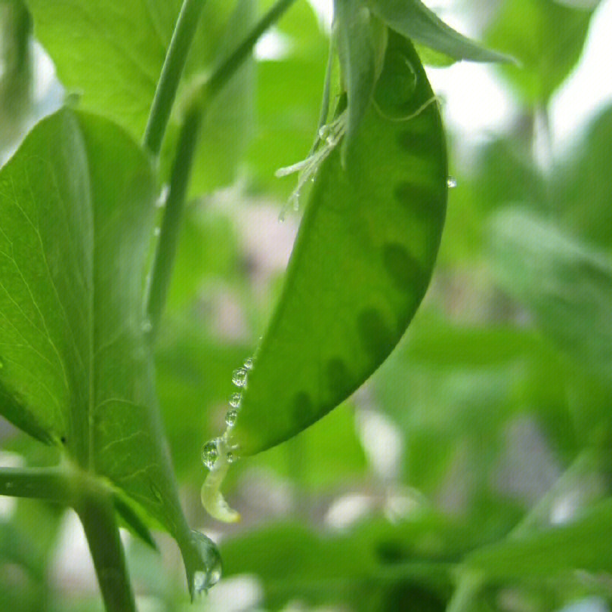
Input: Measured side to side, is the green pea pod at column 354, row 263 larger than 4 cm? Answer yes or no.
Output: No
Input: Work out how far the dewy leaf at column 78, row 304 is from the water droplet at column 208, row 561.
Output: Roughly 3.7 cm
